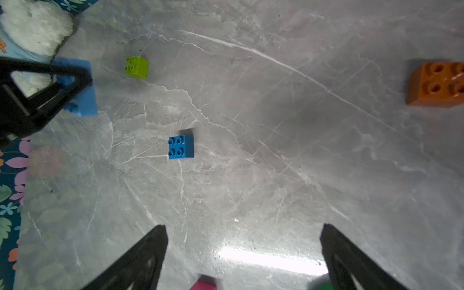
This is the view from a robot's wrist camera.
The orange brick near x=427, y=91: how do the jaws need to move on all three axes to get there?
162 mm to the right, 61 mm up and 83 mm forward
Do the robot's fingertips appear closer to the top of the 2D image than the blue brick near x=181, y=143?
No
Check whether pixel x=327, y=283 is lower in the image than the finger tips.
Yes
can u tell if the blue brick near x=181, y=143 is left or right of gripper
Left
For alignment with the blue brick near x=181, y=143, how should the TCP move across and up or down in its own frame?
87 mm to the left and 20 mm down
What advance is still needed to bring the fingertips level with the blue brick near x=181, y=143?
147 mm
